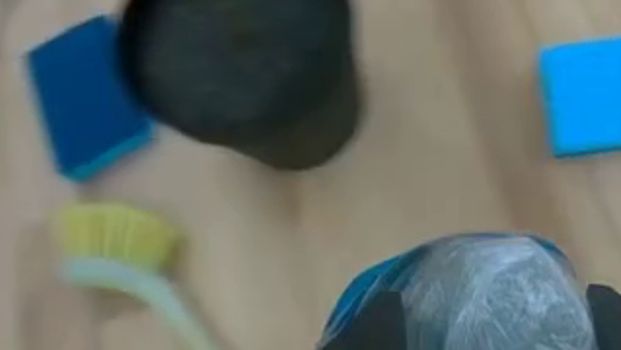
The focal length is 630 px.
Q: How much distance separates the camera from the surface at [507, 277], in centimeters?
A: 8.7 cm
Q: How much distance separates the camera from the surface at [409, 100], in centimeters?
A: 37.5 cm
Q: Looking at this photo, is the surface at [215, 104] farther from the camera than the surface at [14, 139]?
A: nope
Q: depth check: the surface at [285, 230] vs the surface at [429, 329], which is farther
A: the surface at [285, 230]
Q: How far into the scene is the surface at [538, 98], counting from the camera, in centimeters?
A: 34.7 cm
